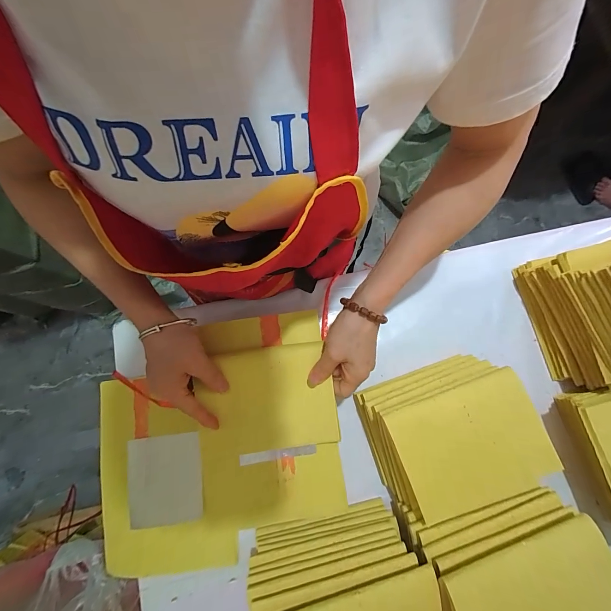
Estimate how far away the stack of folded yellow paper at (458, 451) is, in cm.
34.9
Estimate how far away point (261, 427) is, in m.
0.34
